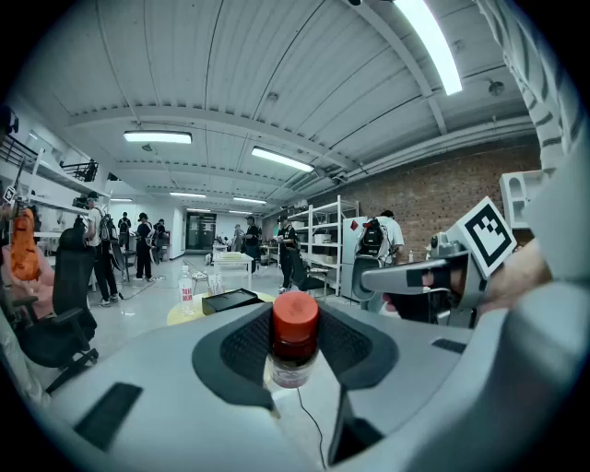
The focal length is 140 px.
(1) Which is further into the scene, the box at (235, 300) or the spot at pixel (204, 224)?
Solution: spot at pixel (204, 224)
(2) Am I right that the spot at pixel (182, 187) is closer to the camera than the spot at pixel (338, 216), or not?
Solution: Nope
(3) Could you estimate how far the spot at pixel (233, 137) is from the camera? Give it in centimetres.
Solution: 209
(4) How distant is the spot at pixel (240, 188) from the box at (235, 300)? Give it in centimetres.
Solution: 469
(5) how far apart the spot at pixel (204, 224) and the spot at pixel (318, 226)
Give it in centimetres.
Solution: 463
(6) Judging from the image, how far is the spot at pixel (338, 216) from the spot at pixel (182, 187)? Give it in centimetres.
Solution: 525
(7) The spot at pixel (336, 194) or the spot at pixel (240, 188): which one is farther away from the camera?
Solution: spot at pixel (240, 188)
